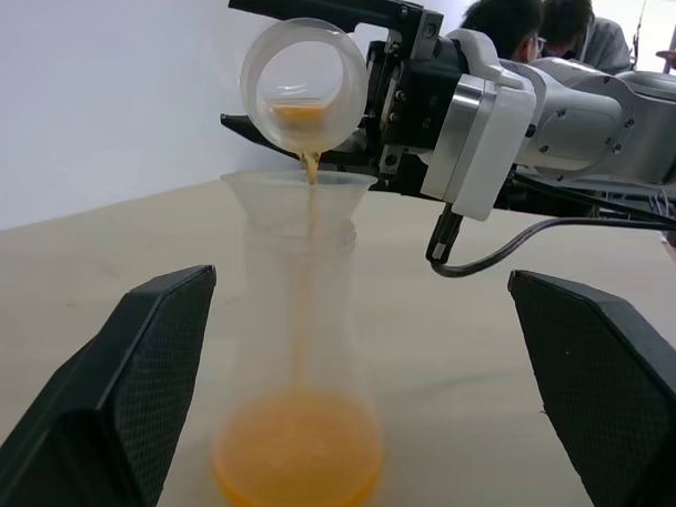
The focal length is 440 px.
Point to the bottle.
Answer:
[299, 353]

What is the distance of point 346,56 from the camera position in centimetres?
17.0

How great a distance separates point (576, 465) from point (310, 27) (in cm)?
15.7

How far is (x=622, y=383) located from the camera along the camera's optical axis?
0.212 ft

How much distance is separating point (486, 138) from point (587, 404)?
115 mm

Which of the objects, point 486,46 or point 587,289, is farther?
point 486,46

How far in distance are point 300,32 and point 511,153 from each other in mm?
91

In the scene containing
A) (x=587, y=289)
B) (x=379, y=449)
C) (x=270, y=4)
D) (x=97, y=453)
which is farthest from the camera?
(x=379, y=449)

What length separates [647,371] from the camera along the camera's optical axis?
0.062 metres

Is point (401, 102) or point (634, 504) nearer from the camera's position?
point (634, 504)

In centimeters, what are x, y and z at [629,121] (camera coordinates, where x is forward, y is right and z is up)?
(21.7, 14.5, 6.6)

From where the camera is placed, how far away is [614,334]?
0.069 meters

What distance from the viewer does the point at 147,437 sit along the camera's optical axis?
6.5 cm

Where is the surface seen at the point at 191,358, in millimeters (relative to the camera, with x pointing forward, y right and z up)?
(84, -28, -20)

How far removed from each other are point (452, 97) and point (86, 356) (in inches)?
6.38

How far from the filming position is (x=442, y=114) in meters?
0.180

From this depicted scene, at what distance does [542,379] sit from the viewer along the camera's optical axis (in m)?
0.086

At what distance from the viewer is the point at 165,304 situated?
0.238 feet

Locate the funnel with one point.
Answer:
[299, 194]
